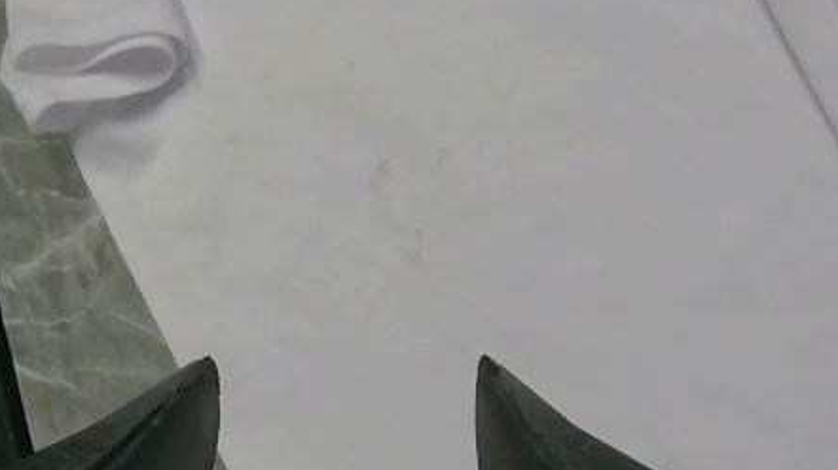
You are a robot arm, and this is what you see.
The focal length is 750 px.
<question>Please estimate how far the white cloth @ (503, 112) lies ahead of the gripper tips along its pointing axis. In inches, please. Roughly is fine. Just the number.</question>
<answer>7</answer>
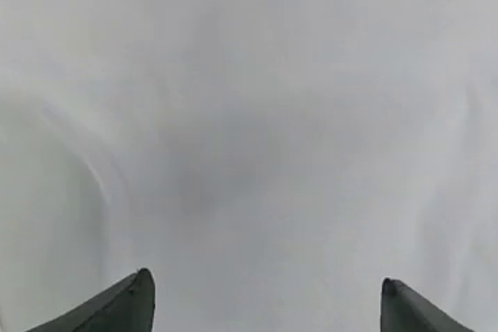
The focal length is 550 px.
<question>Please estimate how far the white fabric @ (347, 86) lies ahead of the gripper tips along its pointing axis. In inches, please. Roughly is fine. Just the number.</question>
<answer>7</answer>
